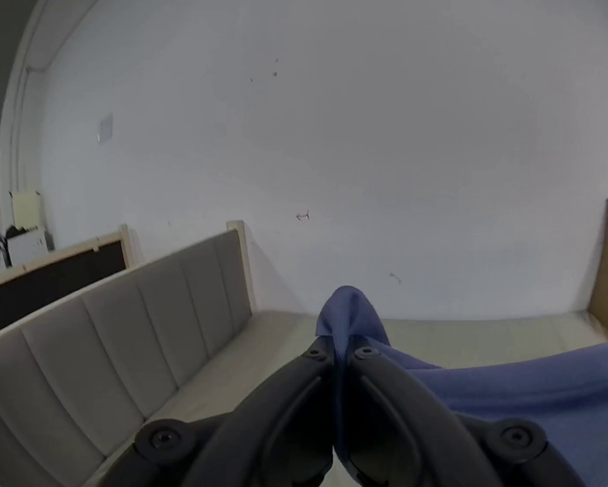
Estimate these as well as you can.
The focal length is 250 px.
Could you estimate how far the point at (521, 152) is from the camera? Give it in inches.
22.8 in
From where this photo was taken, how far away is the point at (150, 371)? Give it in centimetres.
52.3 cm
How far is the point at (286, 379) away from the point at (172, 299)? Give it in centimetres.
67.6 cm
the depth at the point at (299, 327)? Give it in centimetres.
90.9 cm
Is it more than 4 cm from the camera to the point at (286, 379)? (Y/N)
Y
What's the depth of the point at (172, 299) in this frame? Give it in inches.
25.0 in
